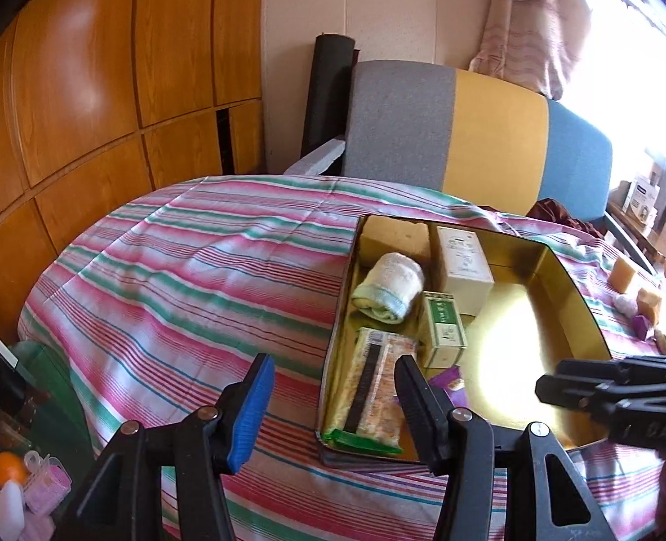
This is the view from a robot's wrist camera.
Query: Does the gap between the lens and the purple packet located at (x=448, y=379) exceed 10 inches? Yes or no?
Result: No.
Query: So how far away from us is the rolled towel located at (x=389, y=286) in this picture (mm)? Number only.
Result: 246
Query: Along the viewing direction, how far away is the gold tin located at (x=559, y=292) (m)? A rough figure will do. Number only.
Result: 0.26
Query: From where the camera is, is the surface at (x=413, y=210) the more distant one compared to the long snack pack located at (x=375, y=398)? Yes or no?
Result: Yes.
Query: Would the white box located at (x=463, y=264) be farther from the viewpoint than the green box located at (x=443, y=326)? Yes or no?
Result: Yes.
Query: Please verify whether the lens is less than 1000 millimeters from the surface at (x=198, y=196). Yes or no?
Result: Yes.
